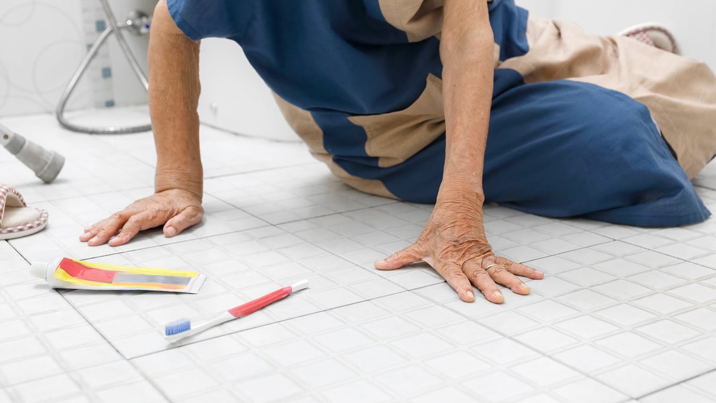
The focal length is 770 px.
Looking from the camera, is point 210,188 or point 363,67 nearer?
point 363,67

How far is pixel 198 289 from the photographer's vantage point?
1.05 meters

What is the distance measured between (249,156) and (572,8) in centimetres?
105

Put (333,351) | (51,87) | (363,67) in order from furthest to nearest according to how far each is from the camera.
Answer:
1. (51,87)
2. (363,67)
3. (333,351)

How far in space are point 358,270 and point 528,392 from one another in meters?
0.40

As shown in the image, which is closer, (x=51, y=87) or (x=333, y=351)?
(x=333, y=351)

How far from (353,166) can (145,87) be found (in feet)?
3.45

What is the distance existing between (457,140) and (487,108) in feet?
0.24

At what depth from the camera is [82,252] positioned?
122cm

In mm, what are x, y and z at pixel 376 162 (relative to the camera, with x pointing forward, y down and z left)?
(1556, -79, -38)

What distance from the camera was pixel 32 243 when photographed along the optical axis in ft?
4.17

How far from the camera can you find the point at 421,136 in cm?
148

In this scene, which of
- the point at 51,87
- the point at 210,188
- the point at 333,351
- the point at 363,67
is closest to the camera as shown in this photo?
the point at 333,351

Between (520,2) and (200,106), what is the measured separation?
1.04m

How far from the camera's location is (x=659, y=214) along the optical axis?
1.33 meters

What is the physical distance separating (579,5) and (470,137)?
4.22 feet

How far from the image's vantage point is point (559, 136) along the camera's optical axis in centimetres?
138

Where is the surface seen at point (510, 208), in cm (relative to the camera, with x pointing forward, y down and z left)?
(148, 1, -29)

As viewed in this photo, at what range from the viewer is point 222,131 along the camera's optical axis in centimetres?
233

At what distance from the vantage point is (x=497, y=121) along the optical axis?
1444 millimetres

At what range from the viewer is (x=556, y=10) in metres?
2.32

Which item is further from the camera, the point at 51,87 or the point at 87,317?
the point at 51,87

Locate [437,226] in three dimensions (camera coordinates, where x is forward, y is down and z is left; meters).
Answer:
(1.13, 0.04, -0.12)
